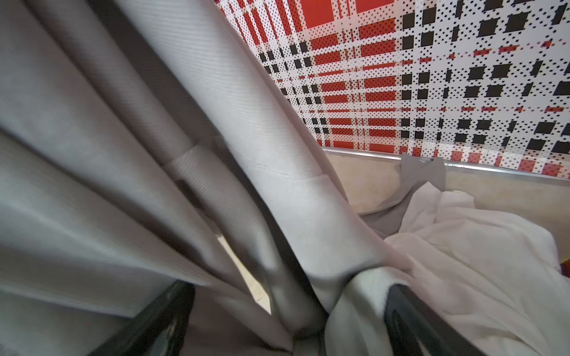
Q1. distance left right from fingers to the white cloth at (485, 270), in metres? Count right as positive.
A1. 0.204

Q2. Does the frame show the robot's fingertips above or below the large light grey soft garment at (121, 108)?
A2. below

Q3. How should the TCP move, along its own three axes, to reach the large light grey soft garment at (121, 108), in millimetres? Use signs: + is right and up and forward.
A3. -56, 76, 10

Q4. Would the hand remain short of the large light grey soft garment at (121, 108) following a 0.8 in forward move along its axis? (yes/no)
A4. no

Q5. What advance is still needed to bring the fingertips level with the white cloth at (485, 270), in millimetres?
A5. 77

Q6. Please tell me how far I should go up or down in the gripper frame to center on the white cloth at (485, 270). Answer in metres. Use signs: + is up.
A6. -0.087

